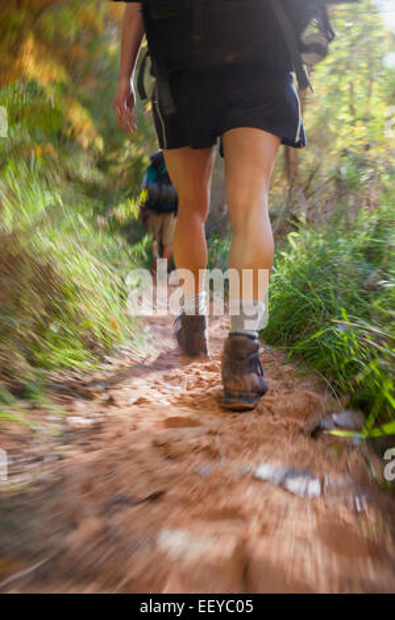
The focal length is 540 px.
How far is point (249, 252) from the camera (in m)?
1.16
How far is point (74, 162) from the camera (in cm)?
182.4
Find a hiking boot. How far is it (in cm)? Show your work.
Location: (242, 372)
Edges: (241, 334), (242, 410)
Apparent size = sqrt((242 - 241)^2 + (410 - 334)^2) = 76 px
Actual size ≈ 16.3 cm
Distance = focal length * actual size / apparent size = 540 * 16.3 / 76 = 115.8 cm
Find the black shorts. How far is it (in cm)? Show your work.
Location: (229, 106)
Edges: (153, 112), (299, 100)
Apparent size = sqrt((299 - 153)^2 + (112 - 100)^2) = 146 px
Actual size ≈ 32.6 cm
Distance = focal length * actual size / apparent size = 540 * 32.6 / 146 = 120.6 cm
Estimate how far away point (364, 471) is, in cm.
87.2
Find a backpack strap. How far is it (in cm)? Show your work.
Location: (141, 77)
Edges: (141, 99), (146, 49)
Apparent size = sqrt((146 - 141)^2 + (99 - 49)^2) = 50 px
Actual size ≈ 13.4 cm
Distance = focal length * actual size / apparent size = 540 * 13.4 / 50 = 144.7 cm
